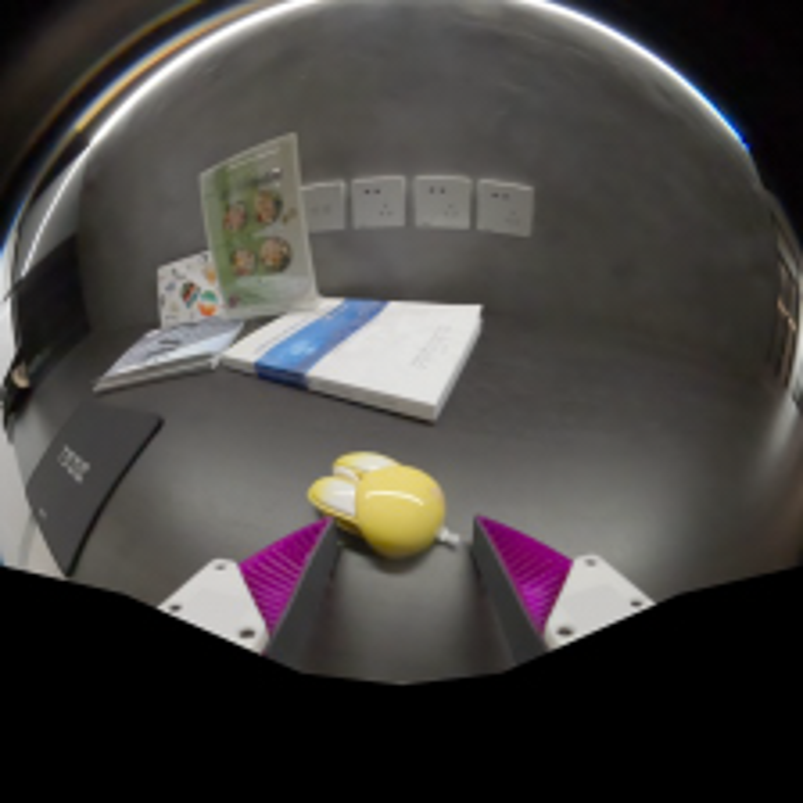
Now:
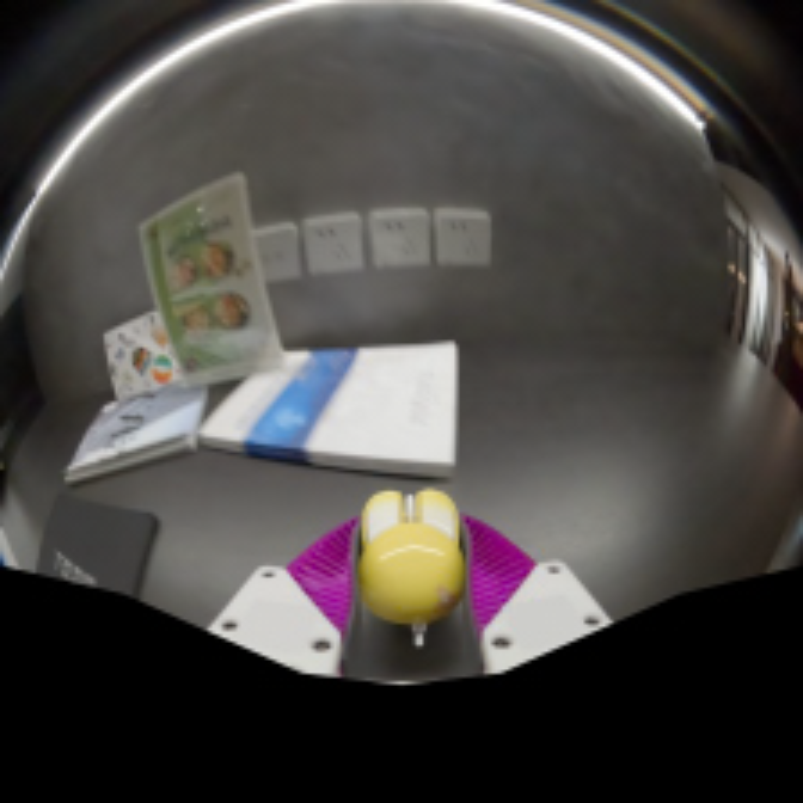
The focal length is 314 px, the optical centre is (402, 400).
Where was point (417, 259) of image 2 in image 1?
[457, 223]
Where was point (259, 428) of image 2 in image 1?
[273, 353]
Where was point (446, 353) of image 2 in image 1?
[469, 313]
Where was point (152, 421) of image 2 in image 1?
[186, 344]
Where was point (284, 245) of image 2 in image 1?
[332, 199]
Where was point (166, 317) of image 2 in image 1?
[217, 256]
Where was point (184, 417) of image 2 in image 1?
[215, 342]
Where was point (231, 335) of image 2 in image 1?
[272, 276]
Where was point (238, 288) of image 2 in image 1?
[283, 234]
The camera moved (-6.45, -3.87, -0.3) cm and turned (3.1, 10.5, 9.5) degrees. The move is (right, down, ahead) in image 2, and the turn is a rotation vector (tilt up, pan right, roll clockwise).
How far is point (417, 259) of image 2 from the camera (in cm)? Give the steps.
Same point in image 1: (457, 223)
Lens distortion: too large to triangulate
Depth: about 46.3 cm
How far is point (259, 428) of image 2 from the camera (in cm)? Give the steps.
Same point in image 1: (273, 353)
Lens distortion: too large to triangulate
Depth: about 32.8 cm
